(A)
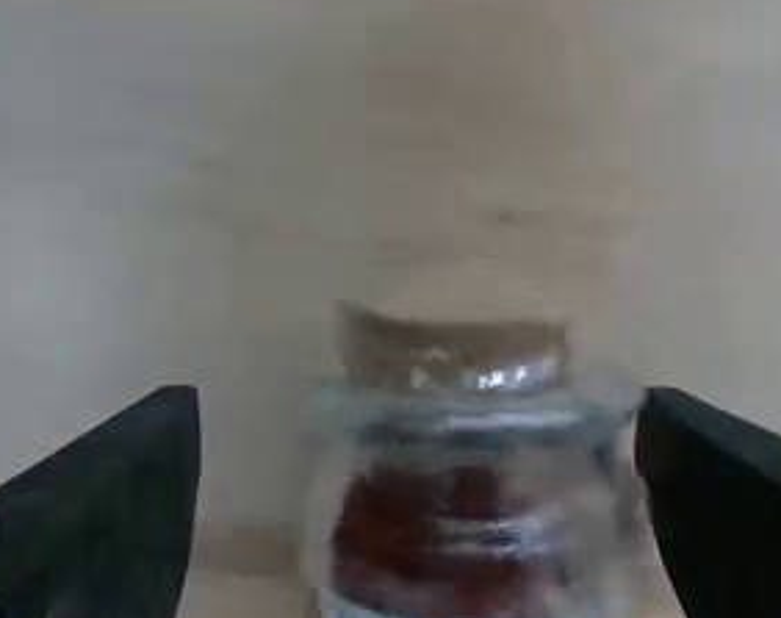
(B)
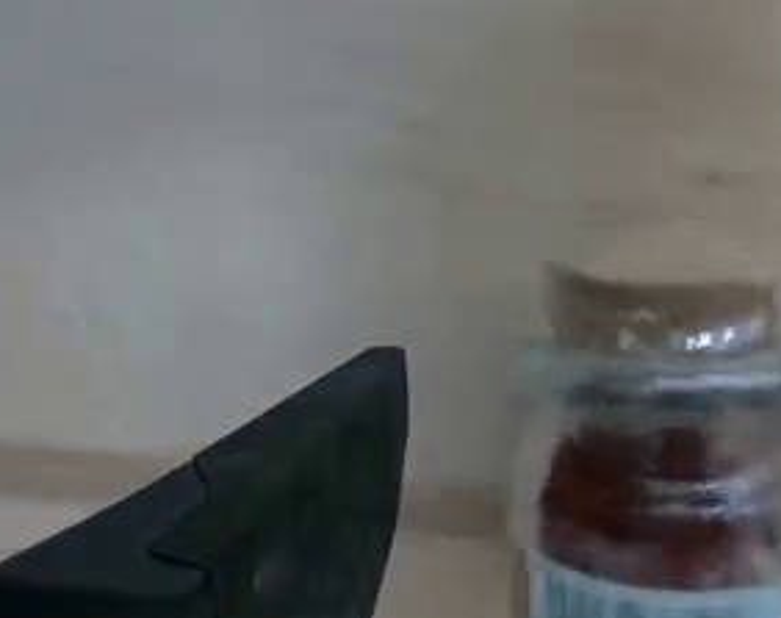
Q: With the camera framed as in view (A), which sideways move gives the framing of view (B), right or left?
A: Left.
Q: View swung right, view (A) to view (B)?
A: No.
